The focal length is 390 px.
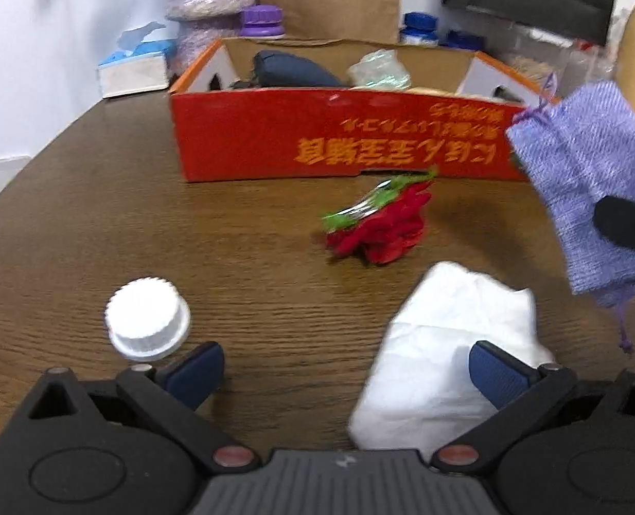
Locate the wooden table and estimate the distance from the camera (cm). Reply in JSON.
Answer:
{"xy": [66, 240], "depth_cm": 22.4}

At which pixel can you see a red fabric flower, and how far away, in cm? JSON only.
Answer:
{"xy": [385, 225], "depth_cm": 18.3}

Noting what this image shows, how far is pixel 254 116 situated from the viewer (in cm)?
24.1

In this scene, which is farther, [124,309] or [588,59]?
[588,59]

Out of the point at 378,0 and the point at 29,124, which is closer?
the point at 378,0

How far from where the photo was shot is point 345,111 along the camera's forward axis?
243 mm

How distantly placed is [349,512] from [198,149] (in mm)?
251

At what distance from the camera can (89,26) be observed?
511 mm

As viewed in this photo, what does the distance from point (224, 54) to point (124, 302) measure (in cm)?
33.7

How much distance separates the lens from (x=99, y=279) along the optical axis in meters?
0.198

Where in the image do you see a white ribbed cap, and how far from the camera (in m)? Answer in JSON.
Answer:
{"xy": [147, 318], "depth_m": 0.159}

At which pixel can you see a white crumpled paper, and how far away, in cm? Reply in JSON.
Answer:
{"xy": [453, 354], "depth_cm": 15.3}

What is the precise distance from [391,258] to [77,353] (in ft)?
0.562

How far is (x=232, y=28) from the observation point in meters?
0.460

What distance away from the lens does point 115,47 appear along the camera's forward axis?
21.41 inches

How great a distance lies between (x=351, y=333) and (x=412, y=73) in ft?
1.271

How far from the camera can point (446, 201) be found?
10.38 inches

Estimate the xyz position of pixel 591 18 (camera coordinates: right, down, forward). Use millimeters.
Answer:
(402, -360, 381)

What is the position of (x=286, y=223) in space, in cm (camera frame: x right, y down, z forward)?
(-1.9, -2.1, 23.9)

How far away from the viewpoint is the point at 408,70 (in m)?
0.434

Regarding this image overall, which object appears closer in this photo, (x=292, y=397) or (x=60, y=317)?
(x=292, y=397)

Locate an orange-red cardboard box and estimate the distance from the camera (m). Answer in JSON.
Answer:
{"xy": [350, 139], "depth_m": 0.259}
